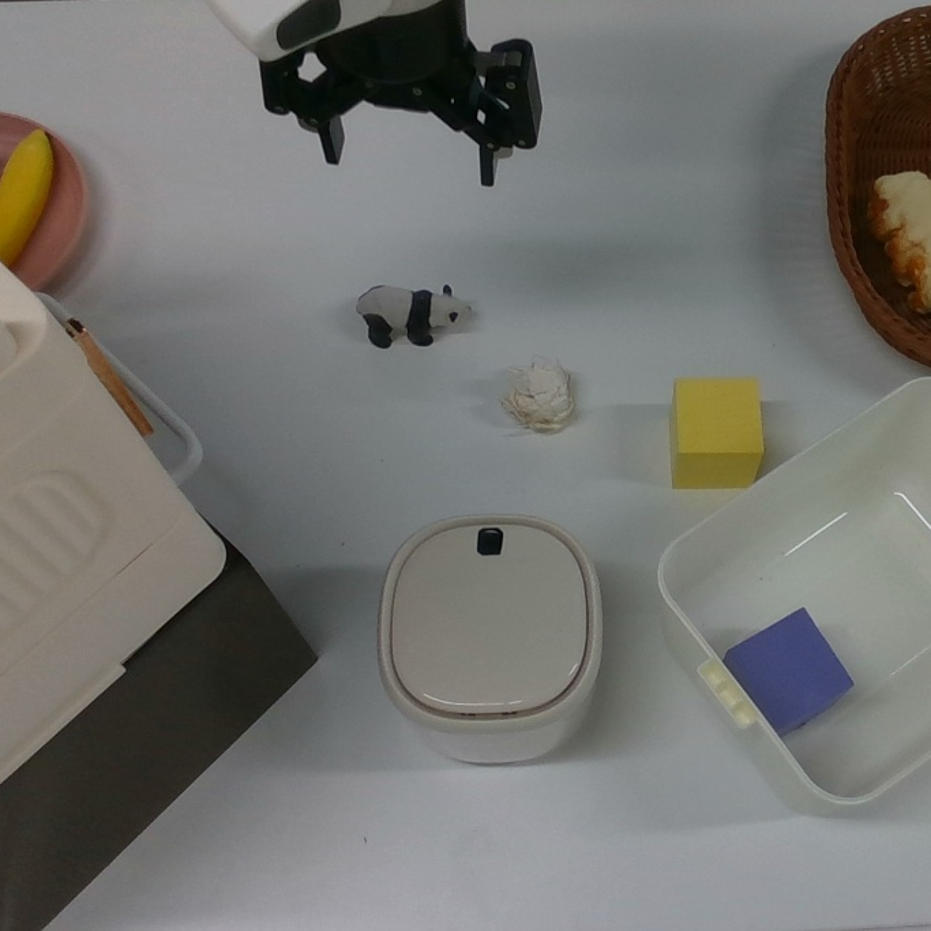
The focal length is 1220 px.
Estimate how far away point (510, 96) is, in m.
0.648
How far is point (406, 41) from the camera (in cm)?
58.8
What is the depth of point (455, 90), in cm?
65.3
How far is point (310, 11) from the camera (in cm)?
53.4
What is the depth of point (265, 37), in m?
0.530
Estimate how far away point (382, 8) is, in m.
0.557
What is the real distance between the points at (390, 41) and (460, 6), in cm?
4.3
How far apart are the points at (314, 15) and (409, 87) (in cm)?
10.7
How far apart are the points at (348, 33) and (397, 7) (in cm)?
4.0
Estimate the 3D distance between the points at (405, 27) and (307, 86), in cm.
13.1
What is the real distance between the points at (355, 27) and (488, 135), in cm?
11.9
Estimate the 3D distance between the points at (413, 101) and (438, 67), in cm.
4.1
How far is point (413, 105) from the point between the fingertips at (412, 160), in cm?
6.8
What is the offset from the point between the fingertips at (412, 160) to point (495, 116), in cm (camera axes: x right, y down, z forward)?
5.4, -1.5, -4.3
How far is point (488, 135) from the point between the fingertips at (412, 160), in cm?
7.2
